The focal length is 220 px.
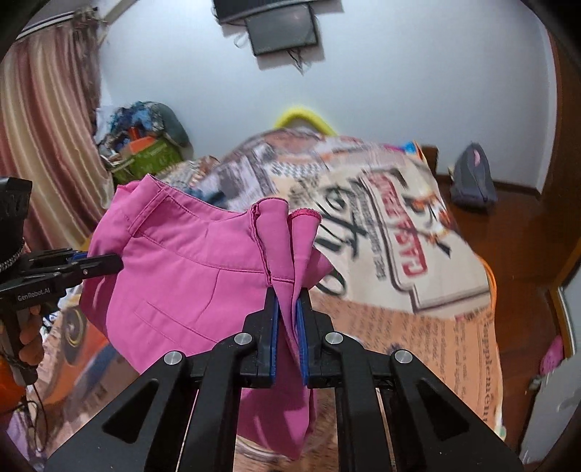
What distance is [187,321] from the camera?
13.4 cm

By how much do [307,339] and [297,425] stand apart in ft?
0.186

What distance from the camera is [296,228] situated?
0.409 feet

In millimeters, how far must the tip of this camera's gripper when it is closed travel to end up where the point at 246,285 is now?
26

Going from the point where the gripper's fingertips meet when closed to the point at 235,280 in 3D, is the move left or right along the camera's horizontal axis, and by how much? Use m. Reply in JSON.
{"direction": "left", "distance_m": 0.032}

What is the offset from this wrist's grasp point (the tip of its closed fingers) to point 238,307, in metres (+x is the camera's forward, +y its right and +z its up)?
(0.000, -0.028, -0.004)

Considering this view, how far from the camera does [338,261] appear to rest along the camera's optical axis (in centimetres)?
29.3

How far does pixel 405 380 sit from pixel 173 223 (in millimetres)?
200

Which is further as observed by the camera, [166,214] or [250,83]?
[250,83]

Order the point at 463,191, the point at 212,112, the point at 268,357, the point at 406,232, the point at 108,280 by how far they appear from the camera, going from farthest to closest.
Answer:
the point at 212,112, the point at 463,191, the point at 406,232, the point at 108,280, the point at 268,357

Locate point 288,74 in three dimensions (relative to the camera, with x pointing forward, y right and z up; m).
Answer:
(1.092, 0.029, 1.009)

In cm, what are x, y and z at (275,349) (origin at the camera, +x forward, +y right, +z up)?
(7.5, -0.3, -4.0)

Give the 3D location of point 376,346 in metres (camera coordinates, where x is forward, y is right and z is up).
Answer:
(0.217, 0.104, -0.118)

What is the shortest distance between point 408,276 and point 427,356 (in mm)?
110

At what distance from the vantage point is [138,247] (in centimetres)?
17.5

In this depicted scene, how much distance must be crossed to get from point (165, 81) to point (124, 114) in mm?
419

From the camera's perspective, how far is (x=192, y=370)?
6.4cm

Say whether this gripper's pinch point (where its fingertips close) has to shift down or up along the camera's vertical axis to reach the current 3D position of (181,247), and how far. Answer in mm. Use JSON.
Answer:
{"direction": "up", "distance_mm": 31}

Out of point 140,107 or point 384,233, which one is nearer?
point 384,233

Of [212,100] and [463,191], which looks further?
[212,100]

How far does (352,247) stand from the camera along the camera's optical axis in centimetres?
30.1

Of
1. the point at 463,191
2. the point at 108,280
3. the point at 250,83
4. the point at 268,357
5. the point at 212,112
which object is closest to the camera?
the point at 268,357

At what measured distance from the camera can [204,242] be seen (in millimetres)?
168

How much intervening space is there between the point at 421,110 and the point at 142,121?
6.155 feet

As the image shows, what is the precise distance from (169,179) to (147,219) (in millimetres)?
916

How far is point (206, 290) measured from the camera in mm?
146

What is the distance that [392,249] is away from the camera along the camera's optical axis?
0.289 m
